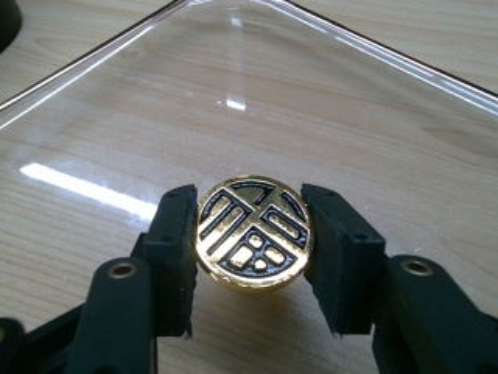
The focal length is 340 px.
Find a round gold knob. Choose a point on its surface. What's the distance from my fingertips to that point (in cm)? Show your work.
Where the fingertips would meet: at (245, 213), depth ~ 11.2 cm
Round gold knob: at (254, 236), depth ~ 8.7 cm
Ahead = object depth - fingertip depth = 8.7 - 11.2 = -2.5 cm
Right of the fingertips ~ 0.0 cm
Down from the fingertips ~ 0.4 cm
Total distance = sqrt(ahead**2 + right**2 + down**2) = sqrt((-2.5)**2 + 0.0**2 + 0.4**2) = 2.5 cm
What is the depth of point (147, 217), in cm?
14.0
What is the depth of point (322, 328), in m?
0.117
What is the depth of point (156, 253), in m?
0.072
